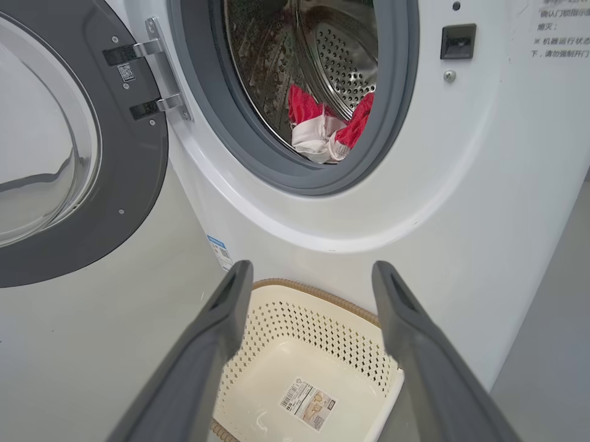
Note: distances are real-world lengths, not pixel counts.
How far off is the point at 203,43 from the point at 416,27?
0.315 metres

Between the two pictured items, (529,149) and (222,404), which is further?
(222,404)

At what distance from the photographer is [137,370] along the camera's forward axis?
23.36 inches

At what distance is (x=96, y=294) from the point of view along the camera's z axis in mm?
848

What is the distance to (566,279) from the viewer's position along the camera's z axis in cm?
57.7

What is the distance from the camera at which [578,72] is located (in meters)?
0.167

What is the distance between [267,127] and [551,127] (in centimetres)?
40.4

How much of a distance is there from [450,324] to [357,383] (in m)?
0.224

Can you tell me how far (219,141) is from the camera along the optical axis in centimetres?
48.8

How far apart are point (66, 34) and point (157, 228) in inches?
30.65

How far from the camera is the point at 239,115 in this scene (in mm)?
493

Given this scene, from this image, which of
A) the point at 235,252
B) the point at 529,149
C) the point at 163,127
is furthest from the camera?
the point at 235,252

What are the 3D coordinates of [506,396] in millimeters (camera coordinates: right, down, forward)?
(324, 269, 424)

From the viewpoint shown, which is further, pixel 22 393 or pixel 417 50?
pixel 22 393

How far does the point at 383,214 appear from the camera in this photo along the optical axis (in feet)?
1.116

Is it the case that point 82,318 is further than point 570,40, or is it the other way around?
point 82,318

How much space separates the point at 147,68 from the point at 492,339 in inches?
22.31

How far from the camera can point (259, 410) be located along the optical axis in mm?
478

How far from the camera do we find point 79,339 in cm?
70.2

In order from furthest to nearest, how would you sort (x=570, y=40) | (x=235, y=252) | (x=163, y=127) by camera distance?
(x=235, y=252), (x=163, y=127), (x=570, y=40)

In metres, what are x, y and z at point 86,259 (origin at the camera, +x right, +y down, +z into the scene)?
(-0.351, 0.066, 0.503)

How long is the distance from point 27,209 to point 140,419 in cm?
54.1

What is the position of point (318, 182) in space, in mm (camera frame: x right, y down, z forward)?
(29, -49, 384)
